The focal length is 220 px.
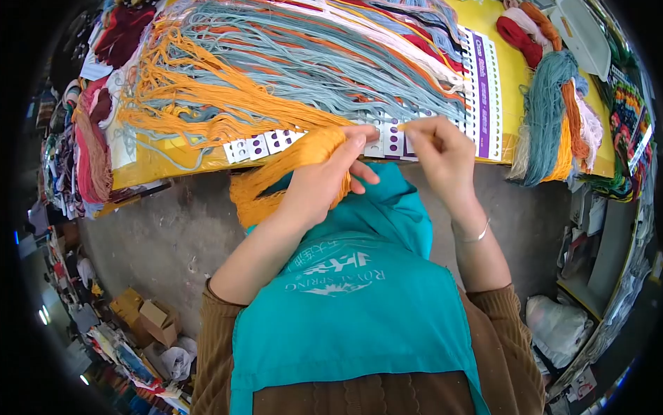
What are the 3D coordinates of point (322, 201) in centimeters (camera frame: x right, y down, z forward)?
(-0.9, -0.6, 22.9)

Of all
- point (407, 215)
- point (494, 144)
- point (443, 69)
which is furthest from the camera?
point (407, 215)

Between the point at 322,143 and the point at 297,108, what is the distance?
0.11m

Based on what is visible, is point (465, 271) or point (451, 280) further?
point (465, 271)

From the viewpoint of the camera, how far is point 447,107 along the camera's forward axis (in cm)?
26.8

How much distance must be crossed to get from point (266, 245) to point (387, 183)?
284 millimetres

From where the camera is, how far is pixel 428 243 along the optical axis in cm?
42.8

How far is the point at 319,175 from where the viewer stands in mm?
218

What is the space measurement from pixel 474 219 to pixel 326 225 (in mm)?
245

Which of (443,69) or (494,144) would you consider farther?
(494,144)

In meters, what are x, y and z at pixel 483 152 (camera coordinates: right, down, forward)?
(0.251, -0.091, 0.284)

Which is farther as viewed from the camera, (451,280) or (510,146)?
(510,146)

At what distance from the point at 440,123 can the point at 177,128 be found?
447 mm

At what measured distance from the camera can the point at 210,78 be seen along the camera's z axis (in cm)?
27.5

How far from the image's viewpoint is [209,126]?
31.9 centimetres

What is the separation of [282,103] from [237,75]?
0.09 metres

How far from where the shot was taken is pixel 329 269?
0.765ft

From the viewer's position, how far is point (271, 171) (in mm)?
306

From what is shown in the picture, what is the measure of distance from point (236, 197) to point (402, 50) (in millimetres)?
462

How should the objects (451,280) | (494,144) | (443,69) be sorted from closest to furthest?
(451,280) < (443,69) < (494,144)

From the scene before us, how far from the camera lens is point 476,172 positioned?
0.92m

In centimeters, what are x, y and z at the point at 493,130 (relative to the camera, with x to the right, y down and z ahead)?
(27.4, -13.1, 27.3)

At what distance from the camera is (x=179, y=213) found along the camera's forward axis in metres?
1.15
